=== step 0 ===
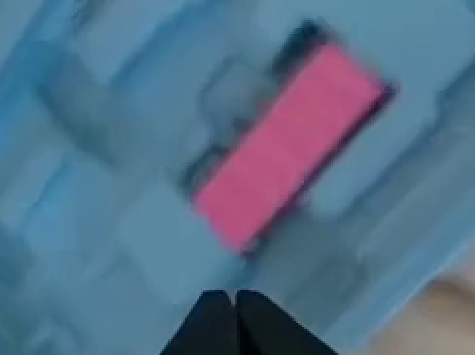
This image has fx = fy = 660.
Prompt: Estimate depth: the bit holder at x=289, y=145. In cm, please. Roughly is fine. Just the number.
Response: 15

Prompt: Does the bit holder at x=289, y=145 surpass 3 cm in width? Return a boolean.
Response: False

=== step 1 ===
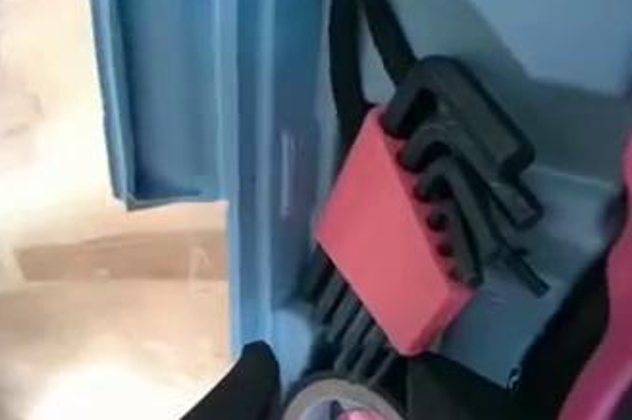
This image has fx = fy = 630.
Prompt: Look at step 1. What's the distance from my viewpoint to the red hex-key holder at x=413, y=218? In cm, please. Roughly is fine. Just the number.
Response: 10

